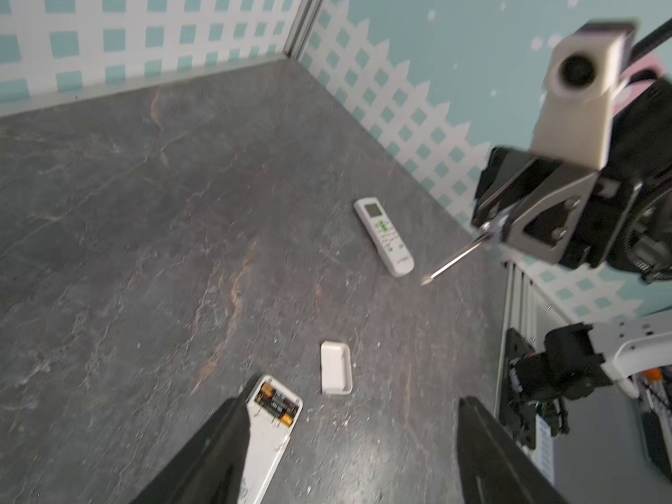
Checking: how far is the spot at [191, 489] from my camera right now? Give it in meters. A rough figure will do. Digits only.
0.07
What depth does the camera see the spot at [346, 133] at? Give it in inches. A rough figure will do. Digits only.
27
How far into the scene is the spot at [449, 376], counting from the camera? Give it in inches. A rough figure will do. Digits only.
19
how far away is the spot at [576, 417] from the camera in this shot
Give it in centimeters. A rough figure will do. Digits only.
59
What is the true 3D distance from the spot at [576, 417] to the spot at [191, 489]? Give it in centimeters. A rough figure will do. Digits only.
76
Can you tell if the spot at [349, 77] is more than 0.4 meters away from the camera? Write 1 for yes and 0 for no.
1
